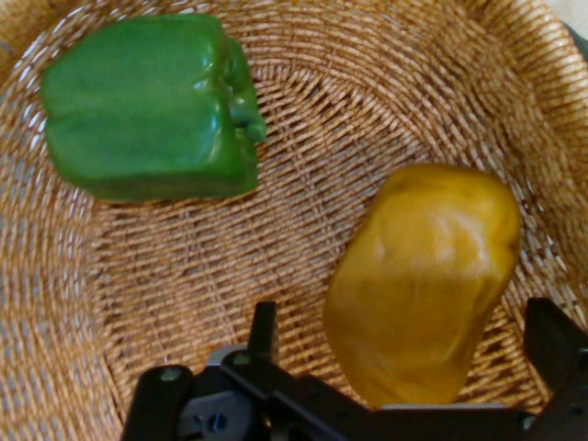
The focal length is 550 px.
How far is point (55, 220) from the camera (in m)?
0.262
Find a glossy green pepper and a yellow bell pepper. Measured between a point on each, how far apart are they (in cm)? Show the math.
Glossy green pepper: pixel (146, 106), depth ≈ 19.8 cm
Yellow bell pepper: pixel (422, 275), depth ≈ 18.5 cm
Offset across the image ≈ 11.2 cm
Depth offset = 19.8 − 18.5 = 1.3 cm
Distance = √(offset across the image² + depth offset²) = √(11.2² + 1.3²) = 11.3 cm
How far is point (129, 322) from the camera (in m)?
0.261
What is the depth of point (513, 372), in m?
0.222
